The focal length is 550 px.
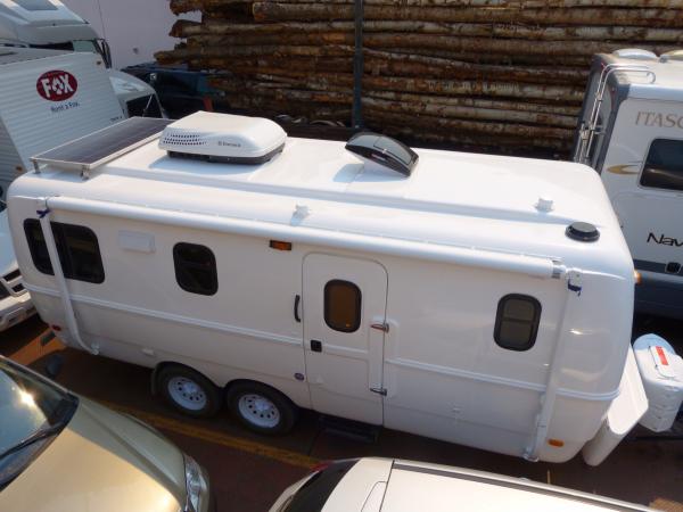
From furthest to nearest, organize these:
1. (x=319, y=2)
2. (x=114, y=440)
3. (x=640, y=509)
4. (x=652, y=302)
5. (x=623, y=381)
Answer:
(x=319, y=2) > (x=652, y=302) > (x=623, y=381) > (x=114, y=440) > (x=640, y=509)

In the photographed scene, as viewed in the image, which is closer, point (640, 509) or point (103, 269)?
point (640, 509)

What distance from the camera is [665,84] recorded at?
5.80 metres

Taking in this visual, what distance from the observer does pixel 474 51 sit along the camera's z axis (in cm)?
1016

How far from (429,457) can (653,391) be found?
81.6 inches

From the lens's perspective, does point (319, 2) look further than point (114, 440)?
Yes

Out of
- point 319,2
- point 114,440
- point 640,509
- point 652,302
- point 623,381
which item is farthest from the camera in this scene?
point 319,2

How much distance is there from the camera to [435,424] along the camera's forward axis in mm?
4664

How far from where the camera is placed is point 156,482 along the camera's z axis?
380 centimetres

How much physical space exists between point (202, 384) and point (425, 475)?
8.89ft

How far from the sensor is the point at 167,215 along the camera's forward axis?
177 inches

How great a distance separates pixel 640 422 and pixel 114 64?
2159 cm

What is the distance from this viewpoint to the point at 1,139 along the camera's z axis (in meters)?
8.59

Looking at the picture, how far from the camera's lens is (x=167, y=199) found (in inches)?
182

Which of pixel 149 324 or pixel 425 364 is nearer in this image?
pixel 425 364

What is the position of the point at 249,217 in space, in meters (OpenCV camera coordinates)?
(-0.73, -0.31, 4.38)

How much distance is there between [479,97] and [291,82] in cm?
396

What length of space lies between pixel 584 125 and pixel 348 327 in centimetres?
491

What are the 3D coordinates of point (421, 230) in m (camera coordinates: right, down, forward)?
(0.60, -0.19, 4.07)

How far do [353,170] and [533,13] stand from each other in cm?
659

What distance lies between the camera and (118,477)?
148 inches

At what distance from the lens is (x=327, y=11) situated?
10.6m

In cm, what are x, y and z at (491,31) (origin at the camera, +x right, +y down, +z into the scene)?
(269, -404, 980)
